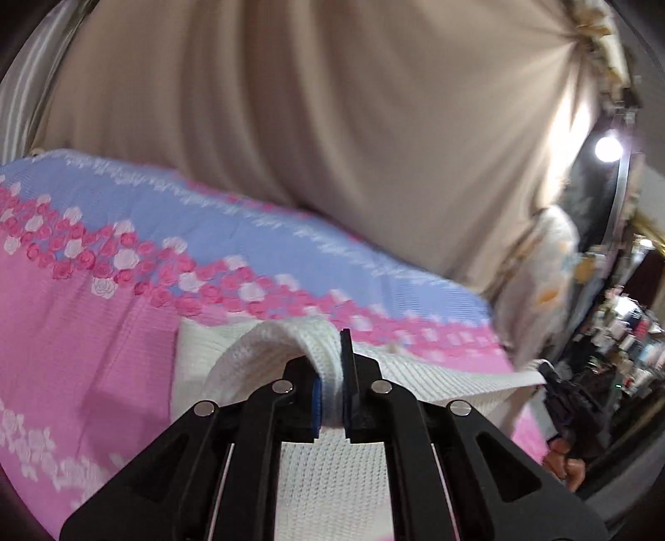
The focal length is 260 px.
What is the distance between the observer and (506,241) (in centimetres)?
77.3

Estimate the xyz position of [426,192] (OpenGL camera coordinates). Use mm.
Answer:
(241, 204, -594)

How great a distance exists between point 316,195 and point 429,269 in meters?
0.428

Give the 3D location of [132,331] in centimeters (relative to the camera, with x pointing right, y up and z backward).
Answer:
(-20.6, -6.1, -20.1)

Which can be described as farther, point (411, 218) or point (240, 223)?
point (411, 218)

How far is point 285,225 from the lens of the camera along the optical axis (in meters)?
0.501

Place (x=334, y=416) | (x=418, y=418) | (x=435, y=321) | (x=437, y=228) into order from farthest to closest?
1. (x=437, y=228)
2. (x=435, y=321)
3. (x=334, y=416)
4. (x=418, y=418)

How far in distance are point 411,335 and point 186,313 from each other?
410 mm

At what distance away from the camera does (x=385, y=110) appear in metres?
0.445

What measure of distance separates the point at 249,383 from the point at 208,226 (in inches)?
13.28

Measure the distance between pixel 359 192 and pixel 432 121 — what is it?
24.5cm

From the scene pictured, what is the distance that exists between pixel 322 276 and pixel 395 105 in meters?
0.388

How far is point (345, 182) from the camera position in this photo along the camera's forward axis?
547mm

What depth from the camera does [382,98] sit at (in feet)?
1.399

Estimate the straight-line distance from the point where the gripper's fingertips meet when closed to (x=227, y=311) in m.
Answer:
0.217

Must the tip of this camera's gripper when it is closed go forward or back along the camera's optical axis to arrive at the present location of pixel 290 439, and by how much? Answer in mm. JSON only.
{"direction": "back", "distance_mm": 64}

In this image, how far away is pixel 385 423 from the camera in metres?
0.067

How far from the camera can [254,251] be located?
1.370ft

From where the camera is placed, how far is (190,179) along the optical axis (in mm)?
509

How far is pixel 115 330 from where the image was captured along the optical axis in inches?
7.38

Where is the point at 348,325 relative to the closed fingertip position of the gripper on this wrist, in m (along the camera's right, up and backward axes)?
(0.030, -0.051, -0.285)

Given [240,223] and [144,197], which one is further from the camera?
[240,223]

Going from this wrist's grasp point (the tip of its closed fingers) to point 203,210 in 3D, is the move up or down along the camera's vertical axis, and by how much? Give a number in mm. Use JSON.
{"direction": "up", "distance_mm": 144}

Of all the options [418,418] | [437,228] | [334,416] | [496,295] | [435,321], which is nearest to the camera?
[418,418]

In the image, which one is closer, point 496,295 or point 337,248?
point 337,248

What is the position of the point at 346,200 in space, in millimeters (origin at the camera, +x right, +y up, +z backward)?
(35, 171, -584)

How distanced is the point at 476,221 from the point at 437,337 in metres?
0.393
